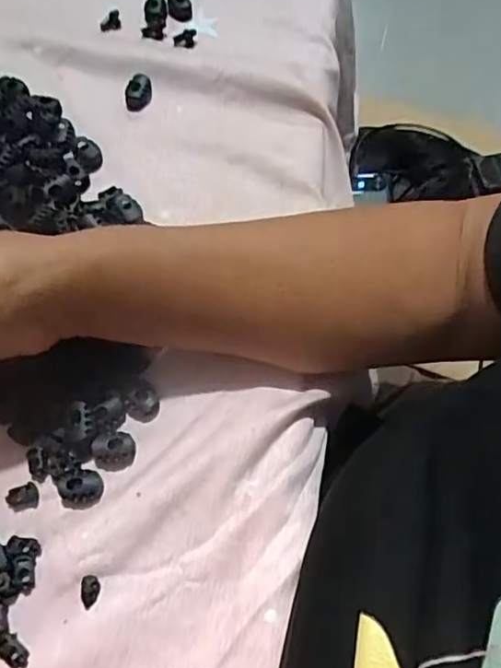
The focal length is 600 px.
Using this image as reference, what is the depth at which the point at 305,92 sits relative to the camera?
42.8 cm

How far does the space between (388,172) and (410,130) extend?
0.098m

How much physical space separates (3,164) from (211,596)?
28.3 centimetres

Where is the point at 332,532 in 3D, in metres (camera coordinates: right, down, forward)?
(0.044, 0.105, 0.311)

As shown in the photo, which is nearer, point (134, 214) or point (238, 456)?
point (238, 456)

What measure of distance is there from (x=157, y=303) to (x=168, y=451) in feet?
0.268

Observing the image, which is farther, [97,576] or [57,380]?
[57,380]

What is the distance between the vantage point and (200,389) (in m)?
0.338

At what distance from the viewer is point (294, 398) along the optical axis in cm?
33.1

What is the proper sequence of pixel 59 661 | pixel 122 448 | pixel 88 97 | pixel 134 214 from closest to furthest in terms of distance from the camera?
pixel 59 661 < pixel 122 448 < pixel 134 214 < pixel 88 97

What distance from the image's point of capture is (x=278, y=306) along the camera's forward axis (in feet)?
1.010

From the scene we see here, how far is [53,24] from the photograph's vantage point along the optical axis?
1.553 ft

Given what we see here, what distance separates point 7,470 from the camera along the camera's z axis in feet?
1.045

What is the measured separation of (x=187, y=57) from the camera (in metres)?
0.446

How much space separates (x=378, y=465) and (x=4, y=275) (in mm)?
203

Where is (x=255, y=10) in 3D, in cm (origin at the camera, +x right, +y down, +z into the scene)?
(0.4, -23.3, 44.5)

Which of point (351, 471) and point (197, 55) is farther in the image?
point (197, 55)

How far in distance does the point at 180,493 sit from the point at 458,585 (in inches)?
5.84

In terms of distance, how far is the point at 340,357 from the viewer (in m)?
0.327

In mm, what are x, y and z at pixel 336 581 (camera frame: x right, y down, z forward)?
(45, 130, 306)

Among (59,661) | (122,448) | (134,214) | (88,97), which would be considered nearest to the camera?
(59,661)

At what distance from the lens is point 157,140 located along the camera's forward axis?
0.418 meters

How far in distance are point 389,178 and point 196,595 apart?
515 millimetres
